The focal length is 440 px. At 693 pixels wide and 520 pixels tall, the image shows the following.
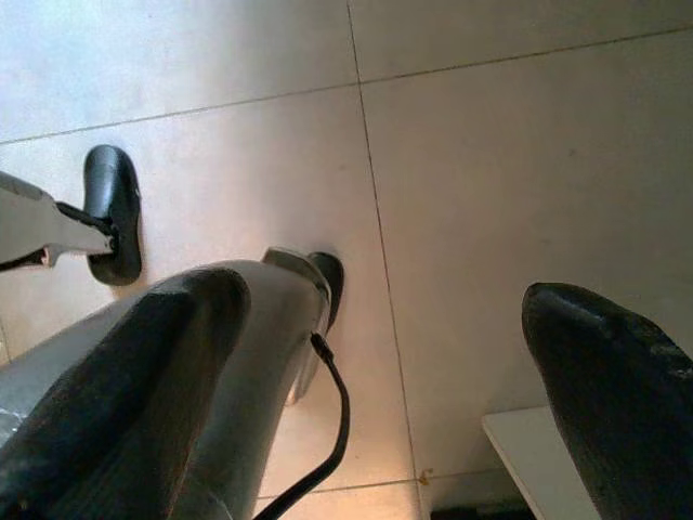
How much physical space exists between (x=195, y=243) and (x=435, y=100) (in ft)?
1.210

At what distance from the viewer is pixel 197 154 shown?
57.8 centimetres

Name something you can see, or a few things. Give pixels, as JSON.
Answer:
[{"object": "tiled floor", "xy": [509, 195]}]

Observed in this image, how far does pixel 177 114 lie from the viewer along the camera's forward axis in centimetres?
57.8

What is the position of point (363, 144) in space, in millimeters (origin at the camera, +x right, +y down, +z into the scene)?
(21, -143, 570)

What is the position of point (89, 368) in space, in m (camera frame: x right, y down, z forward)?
(-0.036, 0.016, 0.061)

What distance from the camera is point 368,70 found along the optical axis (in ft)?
1.845

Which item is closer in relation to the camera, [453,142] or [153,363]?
[153,363]

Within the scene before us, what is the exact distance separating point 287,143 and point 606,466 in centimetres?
54.4

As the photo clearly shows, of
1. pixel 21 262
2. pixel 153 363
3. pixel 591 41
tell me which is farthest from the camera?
pixel 591 41

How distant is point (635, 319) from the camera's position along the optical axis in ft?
0.241

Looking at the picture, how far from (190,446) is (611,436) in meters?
0.071

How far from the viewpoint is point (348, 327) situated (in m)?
0.602

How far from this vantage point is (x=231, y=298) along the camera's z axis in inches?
3.68

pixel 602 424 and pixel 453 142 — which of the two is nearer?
pixel 602 424

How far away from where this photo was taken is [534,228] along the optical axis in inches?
22.76

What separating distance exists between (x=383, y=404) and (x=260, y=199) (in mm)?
331

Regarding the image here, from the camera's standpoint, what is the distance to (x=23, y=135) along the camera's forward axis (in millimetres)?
591
